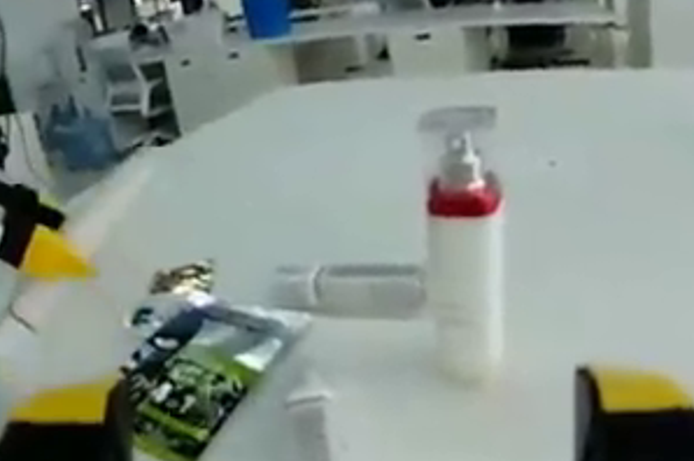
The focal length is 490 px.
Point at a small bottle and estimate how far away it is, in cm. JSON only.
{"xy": [466, 294], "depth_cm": 25.5}
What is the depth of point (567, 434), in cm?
22.3
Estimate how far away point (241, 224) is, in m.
0.549
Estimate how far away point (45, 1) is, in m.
4.006
